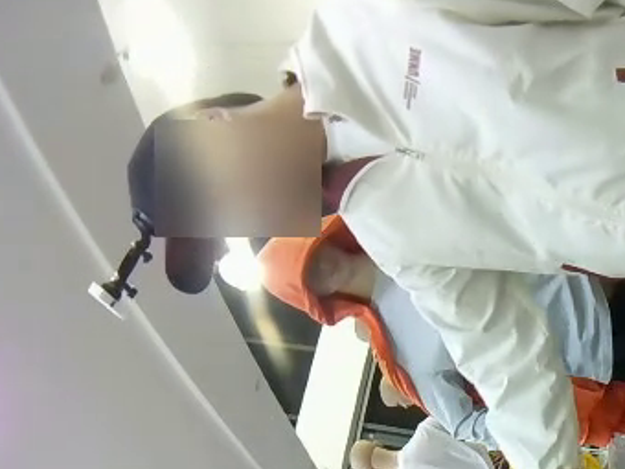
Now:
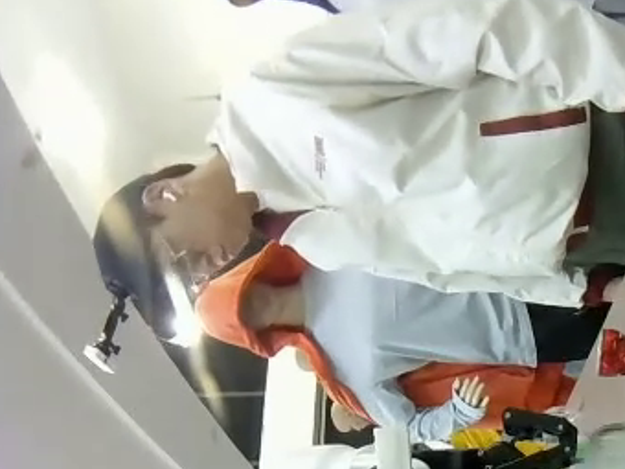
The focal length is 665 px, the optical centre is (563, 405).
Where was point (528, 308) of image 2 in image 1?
[612, 320]
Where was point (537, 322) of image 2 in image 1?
[620, 337]
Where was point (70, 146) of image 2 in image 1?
[157, 69]
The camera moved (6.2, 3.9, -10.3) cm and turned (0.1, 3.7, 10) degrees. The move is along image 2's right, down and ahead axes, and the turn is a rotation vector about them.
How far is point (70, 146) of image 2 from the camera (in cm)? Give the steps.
In image 1: (157, 69)
Lens distortion: too large to triangulate
Estimated depth ≈ 275.2 cm
